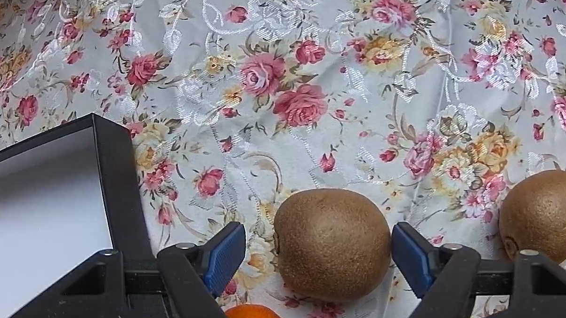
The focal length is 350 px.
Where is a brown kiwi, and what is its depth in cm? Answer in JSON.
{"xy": [333, 245], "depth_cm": 14.2}
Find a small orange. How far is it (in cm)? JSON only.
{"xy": [254, 316], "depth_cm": 15.4}
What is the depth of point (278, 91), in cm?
19.2
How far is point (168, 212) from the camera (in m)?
0.185
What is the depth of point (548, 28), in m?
0.205
